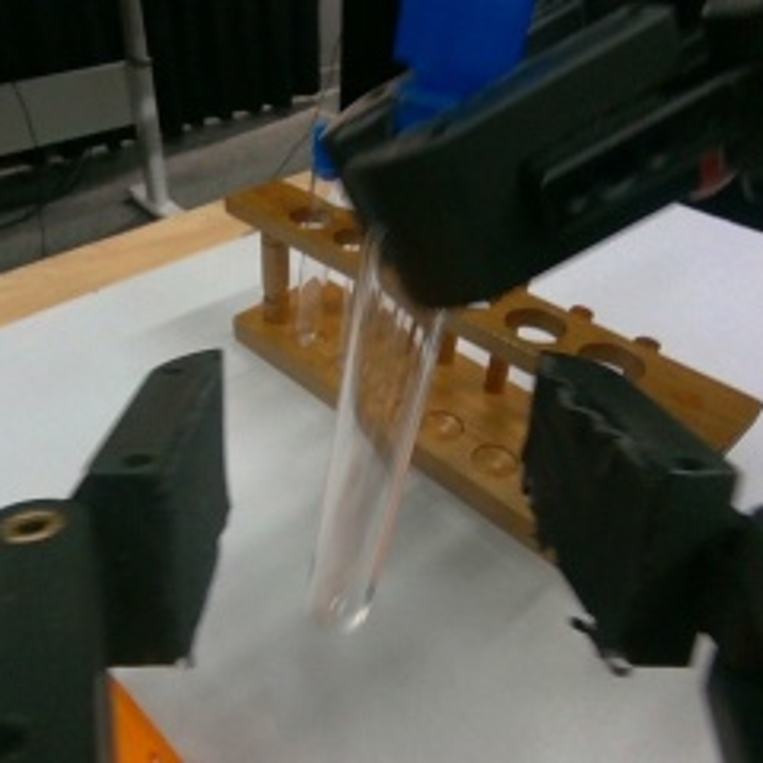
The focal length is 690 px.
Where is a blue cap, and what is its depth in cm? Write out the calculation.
Location: (462, 36)
Endpoints: (405, 65), (513, 65)
Apparent size = 513 - 405 = 108 px
True size: about 1.4 cm
Depth = focal length * true size / apparent size = 690 * 1.4 / 108 = 8.9 cm
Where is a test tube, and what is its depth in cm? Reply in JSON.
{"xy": [395, 325], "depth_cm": 10.1}
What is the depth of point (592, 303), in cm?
41.8
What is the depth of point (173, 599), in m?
0.08
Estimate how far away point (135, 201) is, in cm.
199.5
